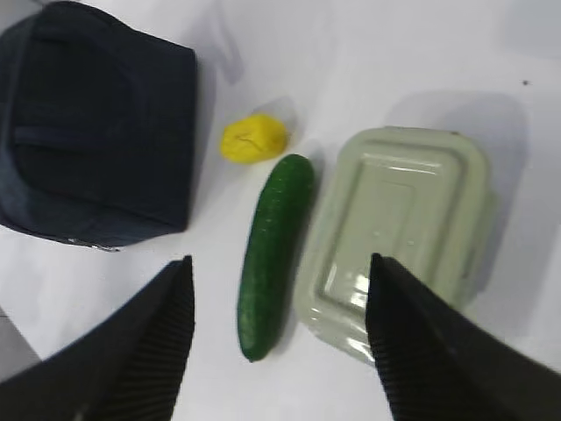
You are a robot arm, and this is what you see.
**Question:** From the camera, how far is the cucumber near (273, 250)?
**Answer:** 13.9 inches

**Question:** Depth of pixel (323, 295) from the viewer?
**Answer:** 11.1 inches

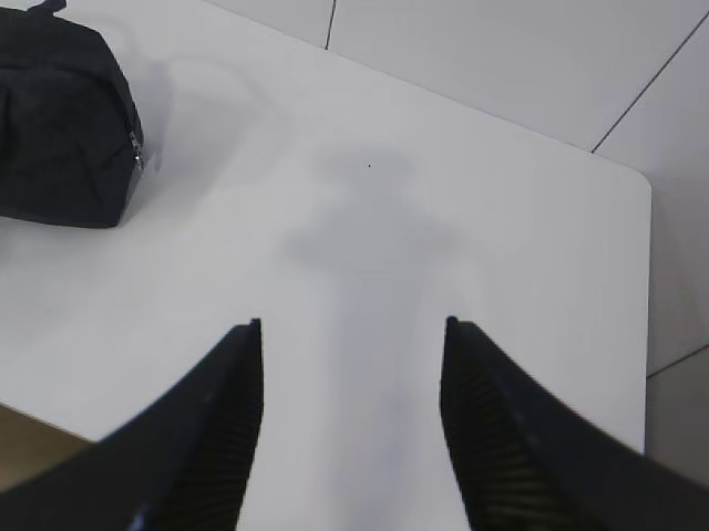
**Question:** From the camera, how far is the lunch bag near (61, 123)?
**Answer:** 18.5 inches

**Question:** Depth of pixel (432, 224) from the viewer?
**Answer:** 26.1 inches

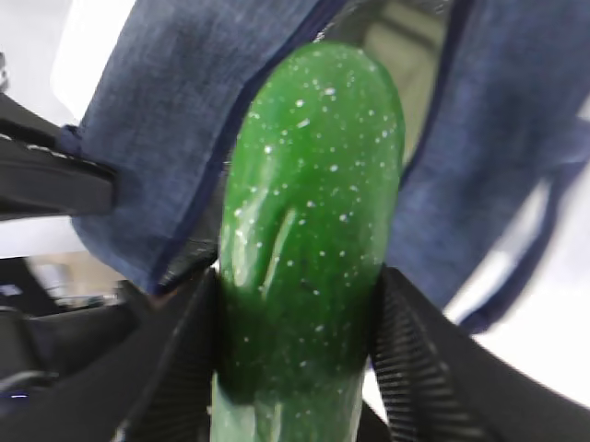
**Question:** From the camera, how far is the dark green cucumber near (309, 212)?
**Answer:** 4.0 inches

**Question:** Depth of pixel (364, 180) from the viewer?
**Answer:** 4.1 inches

